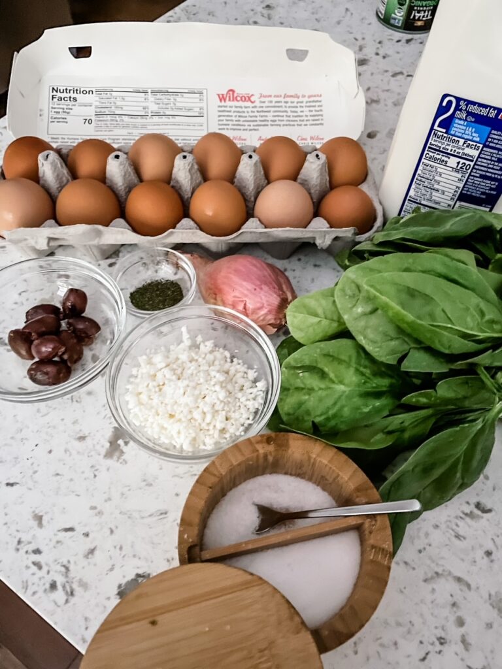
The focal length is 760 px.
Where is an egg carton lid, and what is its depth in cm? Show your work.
Location: (184, 83)
Opposite edges: (10, 83), (361, 89)
Size in pixels = √((361 − 10)² + (89 − 83)²) = 351 px
Actual size ≈ 29.4 cm
Distance = focal length × actual size / size in pixels = 760 × 29.4 / 351 = 63.7 cm
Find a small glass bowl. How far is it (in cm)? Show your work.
Location: (170, 335)
Opposite edges: (106, 390), (271, 343)
Size in pixels = √((271 − 106)² + (390 − 343)²) = 172 px
Actual size ≈ 11.3 cm
Distance = focal length × actual size / size in pixels = 760 × 11.3 / 172 = 49.9 cm
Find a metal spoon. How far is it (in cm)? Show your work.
Location: (334, 511)
Opposite edges: (258, 519), (420, 504)
Size in pixels = √((420 − 258)² + (519 − 504)²) = 163 px
Actual size ≈ 8.5 cm
Distance = focal length × actual size / size in pixels = 760 × 8.5 / 163 = 39.6 cm
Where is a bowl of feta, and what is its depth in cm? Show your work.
Location: (193, 382)
Opposite edges: (109, 403), (278, 359)
Size in pixels = √((278 − 109)² + (403 − 359)²) = 175 px
Actual size ≈ 10.8 cm
Distance = focal length × actual size / size in pixels = 760 × 10.8 / 175 = 46.9 cm
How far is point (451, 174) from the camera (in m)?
0.481
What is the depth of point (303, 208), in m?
0.521
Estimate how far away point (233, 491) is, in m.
0.423
